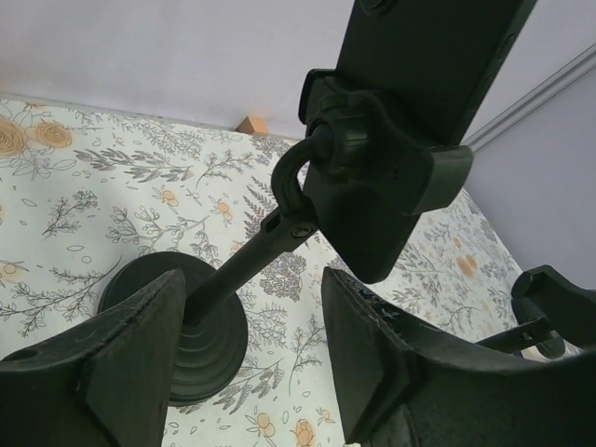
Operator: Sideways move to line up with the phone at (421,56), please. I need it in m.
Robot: 0.059 metres to the right
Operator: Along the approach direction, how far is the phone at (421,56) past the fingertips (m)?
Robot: 0.054 metres
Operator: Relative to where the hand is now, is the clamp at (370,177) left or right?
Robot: right
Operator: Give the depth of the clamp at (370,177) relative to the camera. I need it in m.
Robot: 0.153 metres
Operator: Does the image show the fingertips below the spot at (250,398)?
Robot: no
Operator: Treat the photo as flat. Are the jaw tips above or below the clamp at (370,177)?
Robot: below
